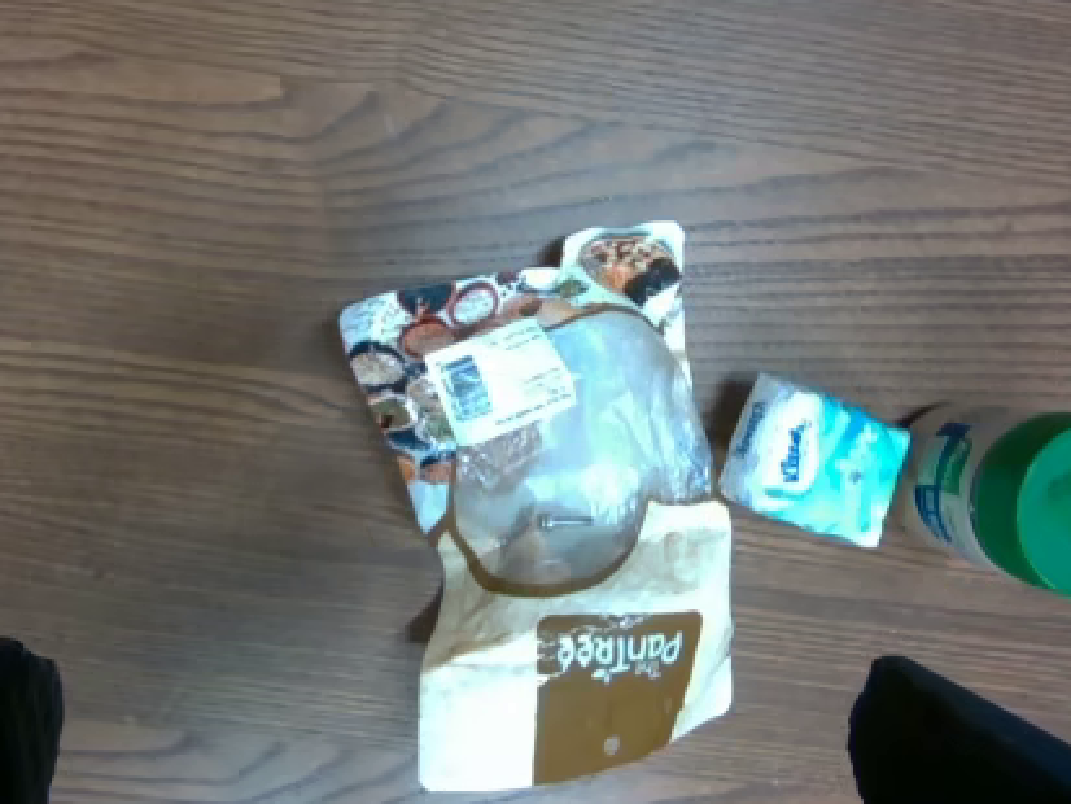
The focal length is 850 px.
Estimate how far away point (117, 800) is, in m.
0.369
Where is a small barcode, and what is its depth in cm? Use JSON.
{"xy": [473, 405], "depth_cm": 31.5}
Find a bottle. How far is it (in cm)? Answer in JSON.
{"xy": [1048, 494], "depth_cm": 29.3}
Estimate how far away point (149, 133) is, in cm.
35.4
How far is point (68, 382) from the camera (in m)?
0.358
